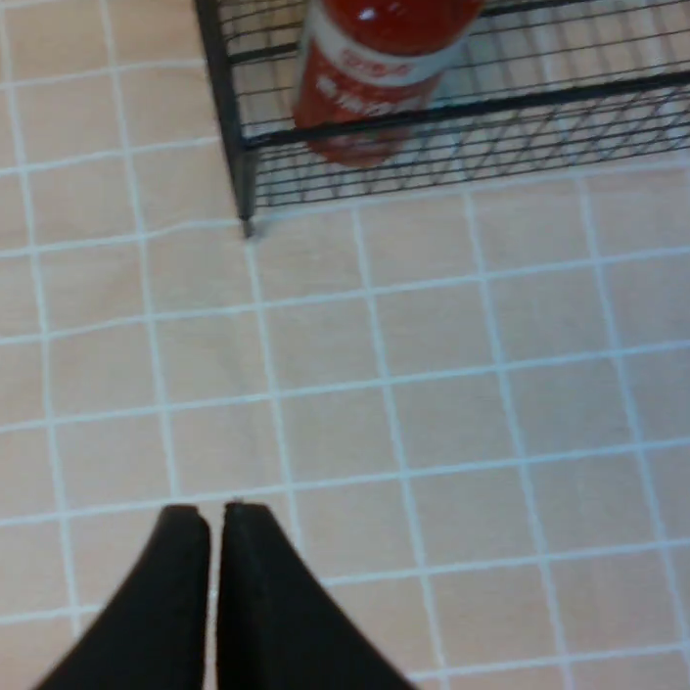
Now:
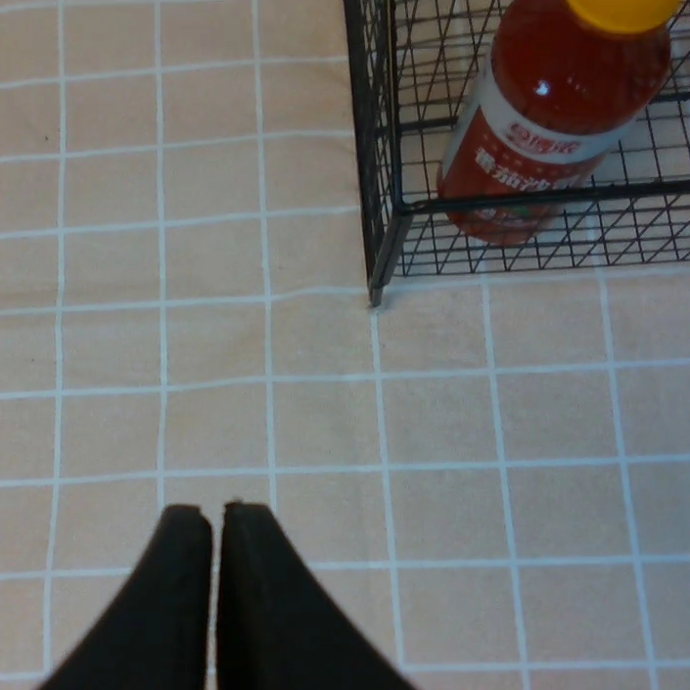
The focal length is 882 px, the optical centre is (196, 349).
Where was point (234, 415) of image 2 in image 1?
[117, 357]
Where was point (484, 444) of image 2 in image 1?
[368, 364]
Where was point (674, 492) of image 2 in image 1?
[546, 394]
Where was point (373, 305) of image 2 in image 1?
[247, 236]
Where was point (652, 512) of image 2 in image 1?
[525, 415]
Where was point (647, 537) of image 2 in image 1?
[522, 439]
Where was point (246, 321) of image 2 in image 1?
[122, 260]
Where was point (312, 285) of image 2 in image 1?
[186, 218]
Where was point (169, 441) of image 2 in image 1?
[54, 390]
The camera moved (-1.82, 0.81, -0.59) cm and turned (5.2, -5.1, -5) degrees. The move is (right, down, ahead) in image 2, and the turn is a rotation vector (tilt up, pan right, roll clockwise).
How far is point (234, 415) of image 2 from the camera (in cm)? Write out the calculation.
In image 1: (117, 357)
Lens distortion: small
Without the rotation = (117, 357) rotated by (-5.2, 5.1, 5) degrees = (192, 434)
Shift in x = 192 - 234 = -42 px
Pixels from centre = 192 - 196 = -4 px
Depth = (focal length × move right - pixels from centre × move ahead) / shift = (882 × (-1.82) - (-4) × (-0.59)) / (-42) = (-1605.24 - 2.36) / (-42) = -1607.6 / (-42) = 38.3 cm
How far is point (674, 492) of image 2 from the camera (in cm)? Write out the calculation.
In image 1: (546, 394)
Lens distortion: small
Without the rotation = (546, 394) rotated by (-5.2, 5.1, 5) degrees = (636, 514)
Shift in x = 636 - 674 = -38 px
Pixels from centre = 636 - 196 = 440 px
Depth = (focal length × move right - pixels from centre × move ahead) / shift = (882 × (-1.82) - 440 × (-0.59)) / (-38) = (-1605.24 - (-259.6)) / (-38) = -1345.64 / (-38) = 35.4 cm
